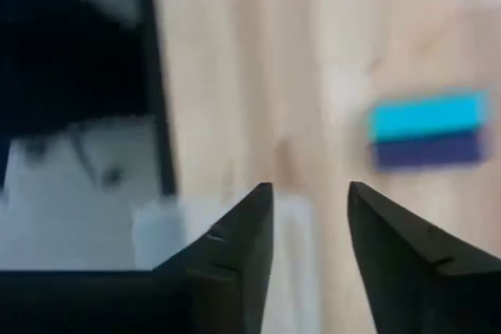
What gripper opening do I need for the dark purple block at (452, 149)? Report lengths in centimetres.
2.2
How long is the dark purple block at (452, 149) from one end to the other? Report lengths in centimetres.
7.3
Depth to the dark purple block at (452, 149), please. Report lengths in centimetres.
23.7
